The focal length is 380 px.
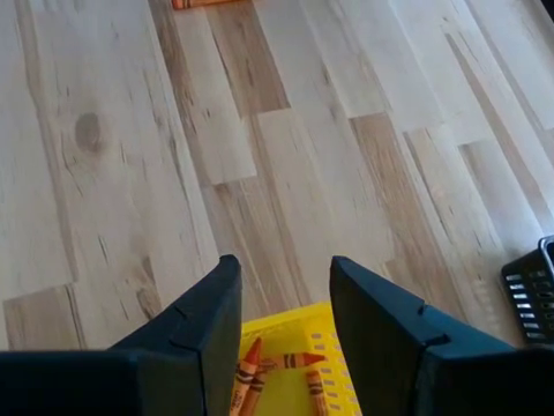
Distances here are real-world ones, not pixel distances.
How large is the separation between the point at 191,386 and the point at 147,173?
226 millimetres

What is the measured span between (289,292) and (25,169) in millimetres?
194

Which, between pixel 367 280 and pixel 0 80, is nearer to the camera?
pixel 367 280

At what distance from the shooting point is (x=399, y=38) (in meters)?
0.352

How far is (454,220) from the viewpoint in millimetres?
306

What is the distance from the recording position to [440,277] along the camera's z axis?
287 mm

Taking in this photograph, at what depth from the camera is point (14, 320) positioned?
0.693ft

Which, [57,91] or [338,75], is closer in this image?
[57,91]

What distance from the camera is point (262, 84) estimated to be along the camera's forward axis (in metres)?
0.301

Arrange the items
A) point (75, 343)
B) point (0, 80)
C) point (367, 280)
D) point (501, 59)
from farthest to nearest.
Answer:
point (501, 59) → point (0, 80) → point (75, 343) → point (367, 280)

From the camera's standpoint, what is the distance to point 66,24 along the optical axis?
276 millimetres

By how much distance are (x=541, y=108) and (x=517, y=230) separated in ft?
0.443

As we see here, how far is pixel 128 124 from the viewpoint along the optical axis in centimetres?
26.4

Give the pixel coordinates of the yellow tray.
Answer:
[337, 347]

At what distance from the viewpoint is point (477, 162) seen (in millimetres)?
329

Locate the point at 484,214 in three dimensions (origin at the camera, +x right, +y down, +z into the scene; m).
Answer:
(0.169, 0.005, 0.314)

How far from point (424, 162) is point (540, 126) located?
0.448 ft

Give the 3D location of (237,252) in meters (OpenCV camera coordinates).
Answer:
(-0.028, 0.030, 0.256)
